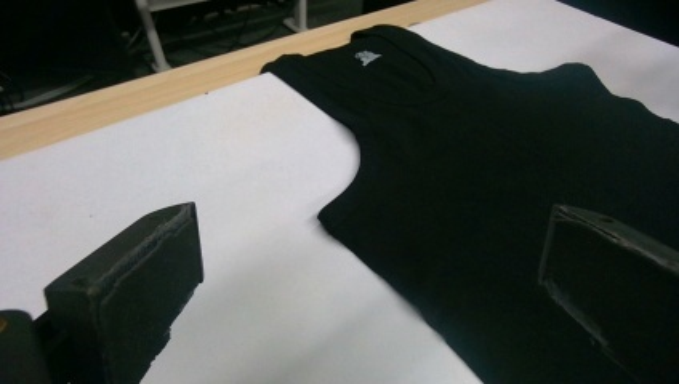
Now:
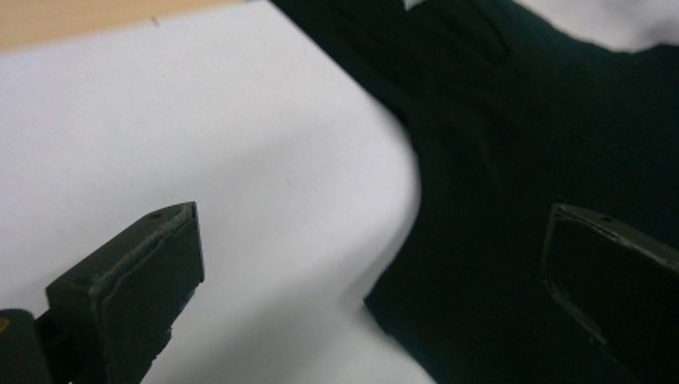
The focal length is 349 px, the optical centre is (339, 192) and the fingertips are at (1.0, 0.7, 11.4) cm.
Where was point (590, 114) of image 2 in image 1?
[494, 115]
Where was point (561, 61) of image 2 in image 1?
[477, 84]
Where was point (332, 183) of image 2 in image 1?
[305, 166]
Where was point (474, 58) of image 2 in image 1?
[409, 90]
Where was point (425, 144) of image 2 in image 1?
[364, 141]
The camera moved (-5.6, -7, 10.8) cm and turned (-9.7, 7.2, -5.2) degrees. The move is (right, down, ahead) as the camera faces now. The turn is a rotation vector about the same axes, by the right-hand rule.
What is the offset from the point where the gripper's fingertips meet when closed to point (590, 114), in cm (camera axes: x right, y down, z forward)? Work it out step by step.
Match in image 1: (494, 115)
Lens distortion: small
Without the rotation = (494, 115) rotated by (9.7, -7.2, 5.2) degrees = (459, 68)
Shift in x = 459 - 590 = -131 px
Pixels from centre = 459 - 339 = 120 px
Depth = (focal length × move right - pixels from centre × move ahead) / shift = (349 × (-5.6) - 120 × 10.8) / (-131) = (-1954.4 - 1296) / (-131) = -3250.4 / (-131) = 24.8 cm
Right of the camera ≈ 18.0 cm
Down from the camera ≈ -5.6 cm
From the fingertips = (right, down, depth) - fingertips = (18.0, -5.6, 24.8) - (1.0, 0.7, 11.4) = (17.0, -6.3, 13.4) cm
Between the fingers? no
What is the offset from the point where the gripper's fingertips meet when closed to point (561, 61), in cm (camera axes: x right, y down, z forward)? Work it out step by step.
Match in image 1: (477, 84)
Lens distortion: small
Without the rotation = (477, 84) rotated by (9.7, -7.2, 5.2) degrees = (448, 33)
Shift in x = 448 - 561 = -113 px
Pixels from centre = 448 - 339 = 109 px
Depth = (focal length × move right - pixels from centre × move ahead) / shift = (349 × (-5.6) - 109 × 10.8) / (-113) = (-1954.4 - 1177.2) / (-113) = -3131.6 / (-113) = 27.7 cm
Right of the camera ≈ 17.8 cm
Down from the camera ≈ -10.5 cm
From the fingertips = (right, down, depth) - fingertips = (17.8, -10.5, 27.7) - (1.0, 0.7, 11.4) = (16.8, -11.2, 16.3) cm
Between the fingers? no
